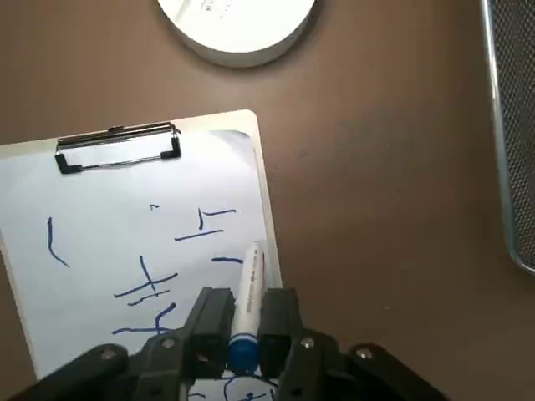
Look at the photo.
Prompt: Report the longest visible dimension of the metal clip. [centimetres] Round it. Digits only.
Response: 10

Prompt: The metal clip — depth, in centimetres? Round it. Digits only.
Response: 25

Prompt: Please work out how wide the metal clip is. [centimetres] Round it. Digits only.
Response: 3

